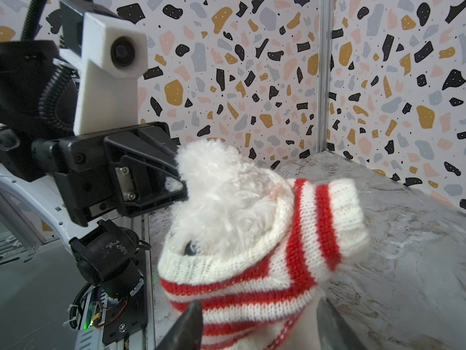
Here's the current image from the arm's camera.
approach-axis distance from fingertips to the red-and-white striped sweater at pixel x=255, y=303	0.010 meters
